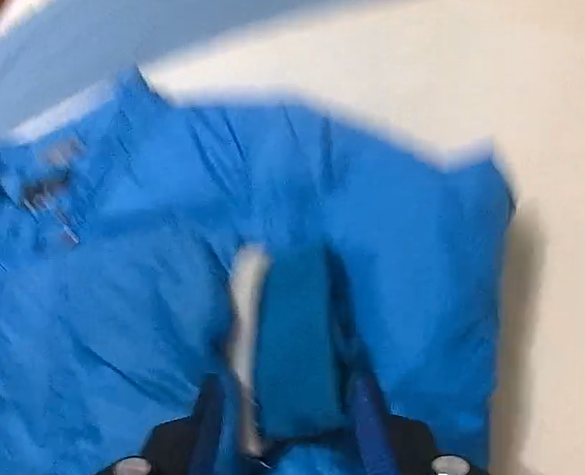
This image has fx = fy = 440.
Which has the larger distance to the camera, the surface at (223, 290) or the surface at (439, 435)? surface at (223, 290)
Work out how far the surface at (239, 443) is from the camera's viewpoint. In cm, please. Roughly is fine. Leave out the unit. 15
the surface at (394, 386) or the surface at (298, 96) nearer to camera surface at (394, 386)
